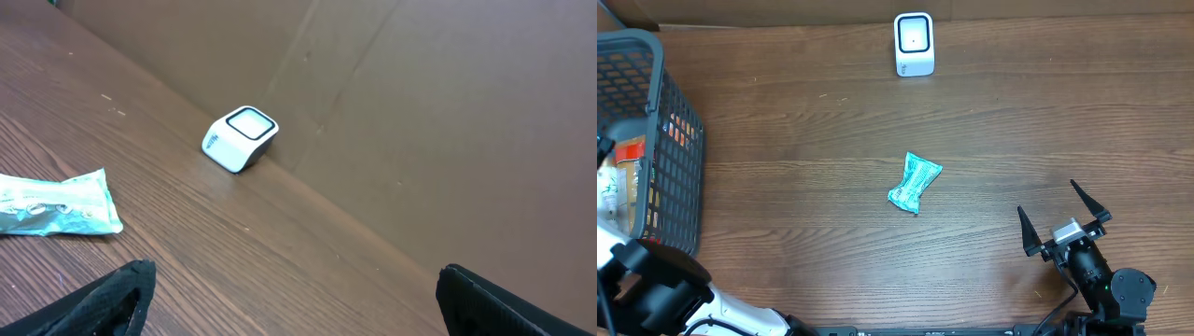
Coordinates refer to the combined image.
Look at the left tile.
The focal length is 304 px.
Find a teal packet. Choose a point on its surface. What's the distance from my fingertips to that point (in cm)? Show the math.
Where the fingertips would meet: pixel (295, 278), depth ≈ 9.5 cm
Teal packet: pixel (56, 207), depth ≈ 26.4 cm
Ahead = object depth - fingertip depth = 26.4 - 9.5 = 16.9 cm
Right of the fingertips ≈ -21.1 cm
Down from the fingertips ≈ 0.1 cm
Straight-line distance = √(ahead² + right² + down²) = √(16.9² + (-21.1)² + 0.1²) = 27.0 cm
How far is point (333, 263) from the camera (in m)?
0.469
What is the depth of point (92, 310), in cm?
6.9
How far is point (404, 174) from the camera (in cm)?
60.8
